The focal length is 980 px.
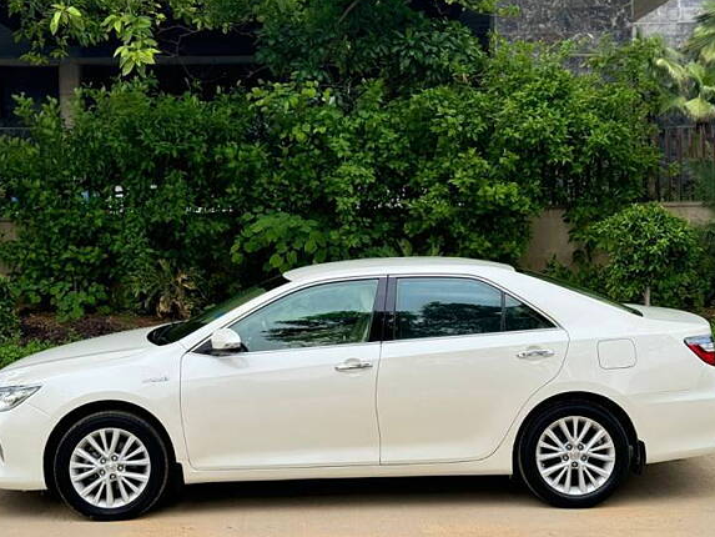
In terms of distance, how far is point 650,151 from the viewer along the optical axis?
10974 millimetres

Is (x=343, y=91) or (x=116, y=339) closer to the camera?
(x=116, y=339)

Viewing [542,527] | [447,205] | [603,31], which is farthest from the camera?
[603,31]

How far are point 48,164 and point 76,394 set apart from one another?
215 inches

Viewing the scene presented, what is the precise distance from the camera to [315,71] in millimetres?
11720

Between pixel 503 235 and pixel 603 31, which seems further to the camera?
pixel 603 31

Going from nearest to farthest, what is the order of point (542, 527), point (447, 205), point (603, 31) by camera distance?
point (542, 527), point (447, 205), point (603, 31)

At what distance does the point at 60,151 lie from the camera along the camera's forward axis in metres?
10.6

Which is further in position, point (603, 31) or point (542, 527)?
point (603, 31)

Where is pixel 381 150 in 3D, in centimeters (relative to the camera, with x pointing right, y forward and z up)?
(25, 1029, 124)

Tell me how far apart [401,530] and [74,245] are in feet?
20.2

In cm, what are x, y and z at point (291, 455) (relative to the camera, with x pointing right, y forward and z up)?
(-39, 576, -110)

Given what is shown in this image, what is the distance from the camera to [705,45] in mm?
25277

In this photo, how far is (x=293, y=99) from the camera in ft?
33.5

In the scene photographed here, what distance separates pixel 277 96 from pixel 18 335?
11.8 feet

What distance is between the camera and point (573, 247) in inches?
438

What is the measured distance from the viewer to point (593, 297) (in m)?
6.25

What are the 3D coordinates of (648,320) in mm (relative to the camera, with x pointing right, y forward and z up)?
(1815, 6121, -323)

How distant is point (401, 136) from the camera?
1035 cm

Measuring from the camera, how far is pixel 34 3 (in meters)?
10.7

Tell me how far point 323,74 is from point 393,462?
695cm

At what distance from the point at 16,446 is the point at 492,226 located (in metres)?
6.07

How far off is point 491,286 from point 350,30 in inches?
258
